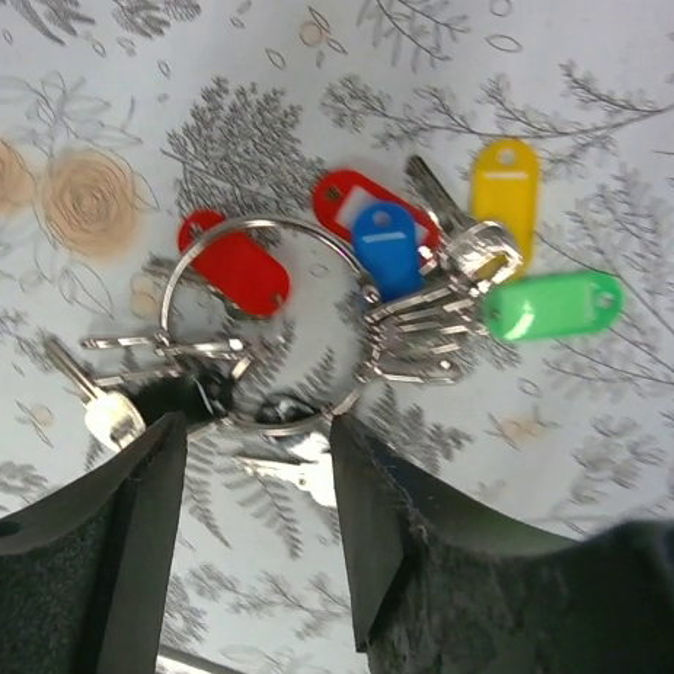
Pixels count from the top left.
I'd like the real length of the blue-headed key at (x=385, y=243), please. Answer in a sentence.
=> I make the blue-headed key at (x=385, y=243) about 0.033 m.
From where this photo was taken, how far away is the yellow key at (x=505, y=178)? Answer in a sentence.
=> I'd say 0.195 m.
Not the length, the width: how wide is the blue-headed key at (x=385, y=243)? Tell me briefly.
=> Close to 0.021 m.
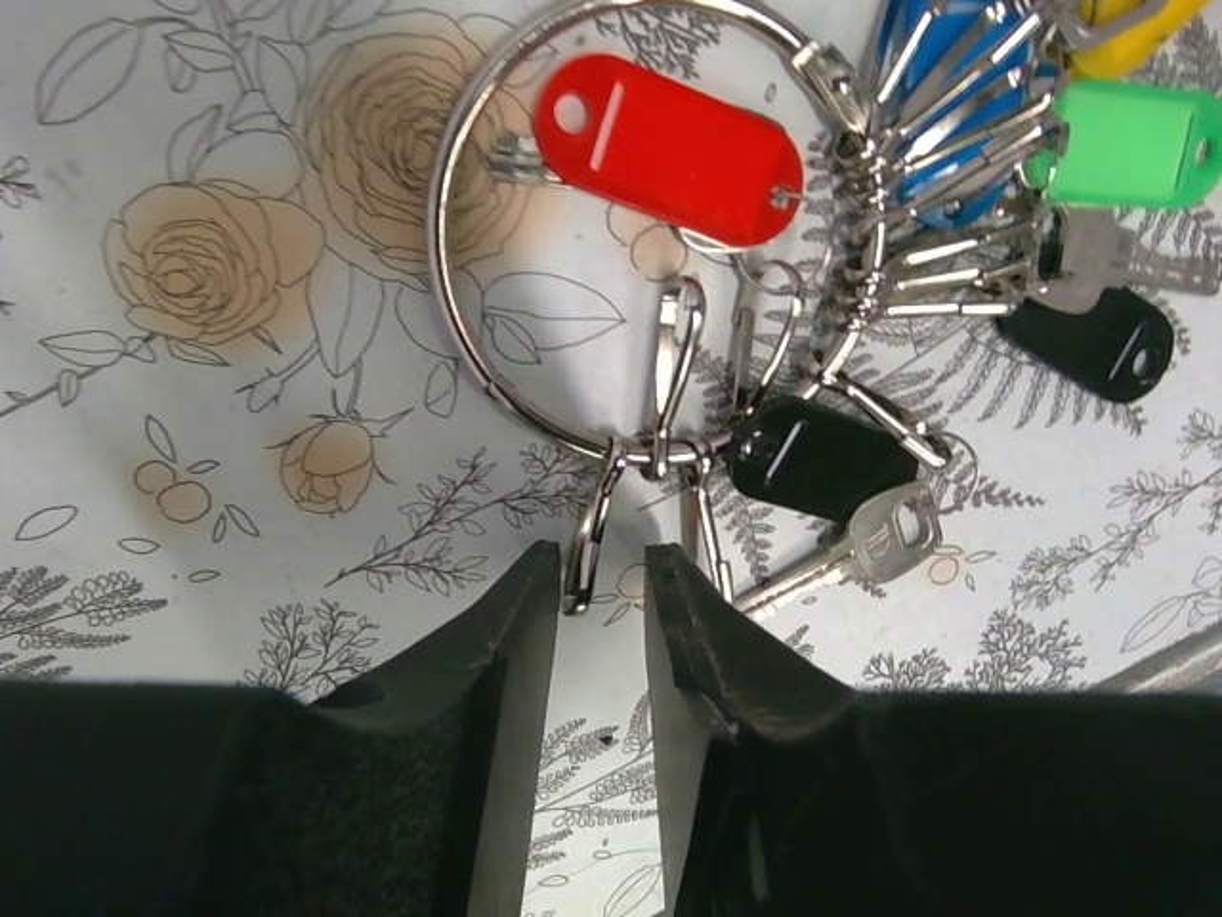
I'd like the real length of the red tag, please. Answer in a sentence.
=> I make the red tag about 0.048 m.
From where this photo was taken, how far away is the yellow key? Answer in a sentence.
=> I'd say 0.137 m.
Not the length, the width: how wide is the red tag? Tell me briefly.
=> Close to 0.021 m.
